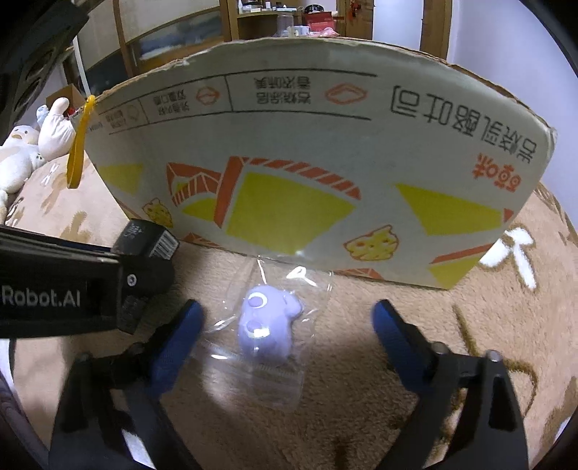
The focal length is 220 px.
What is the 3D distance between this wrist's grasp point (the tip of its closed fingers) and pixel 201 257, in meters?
0.062

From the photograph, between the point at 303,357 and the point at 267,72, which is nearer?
the point at 267,72

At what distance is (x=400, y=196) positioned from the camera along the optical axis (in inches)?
2.74

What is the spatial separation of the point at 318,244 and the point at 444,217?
0.192 ft

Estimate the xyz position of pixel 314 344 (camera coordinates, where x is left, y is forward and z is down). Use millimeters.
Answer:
(-13, 101, 51)

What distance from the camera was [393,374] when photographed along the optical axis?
87mm

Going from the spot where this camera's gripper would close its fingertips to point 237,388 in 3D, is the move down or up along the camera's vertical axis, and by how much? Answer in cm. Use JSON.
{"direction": "down", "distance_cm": 3.4}

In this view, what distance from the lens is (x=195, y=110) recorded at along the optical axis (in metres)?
0.061

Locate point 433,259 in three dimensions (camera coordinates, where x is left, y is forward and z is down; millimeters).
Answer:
(-70, 90, 9)

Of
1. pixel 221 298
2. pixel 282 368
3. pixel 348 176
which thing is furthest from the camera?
pixel 221 298

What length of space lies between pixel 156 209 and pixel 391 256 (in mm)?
134

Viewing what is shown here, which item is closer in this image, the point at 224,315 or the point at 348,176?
the point at 348,176

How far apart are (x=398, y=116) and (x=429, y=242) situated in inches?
2.29

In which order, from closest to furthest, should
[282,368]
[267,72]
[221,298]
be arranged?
[267,72] → [282,368] → [221,298]

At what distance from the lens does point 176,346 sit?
0.241 feet

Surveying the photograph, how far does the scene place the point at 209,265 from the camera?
0.132 meters

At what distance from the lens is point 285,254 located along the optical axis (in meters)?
0.120

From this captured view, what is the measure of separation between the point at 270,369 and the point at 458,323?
0.108 metres

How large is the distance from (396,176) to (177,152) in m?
0.083

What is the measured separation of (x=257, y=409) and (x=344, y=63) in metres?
0.132

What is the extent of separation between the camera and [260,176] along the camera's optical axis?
8.0cm

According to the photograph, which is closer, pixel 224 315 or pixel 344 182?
pixel 344 182

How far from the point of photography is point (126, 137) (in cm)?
7.5

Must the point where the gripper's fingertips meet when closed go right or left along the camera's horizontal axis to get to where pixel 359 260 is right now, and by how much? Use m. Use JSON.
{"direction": "right", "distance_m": 0.035}

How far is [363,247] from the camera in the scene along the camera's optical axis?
3.84 inches

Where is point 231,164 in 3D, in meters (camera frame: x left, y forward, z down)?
(0.021, 0.078, -0.028)

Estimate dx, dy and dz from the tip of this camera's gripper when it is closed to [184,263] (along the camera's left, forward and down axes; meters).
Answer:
(0.068, 0.004, -0.022)
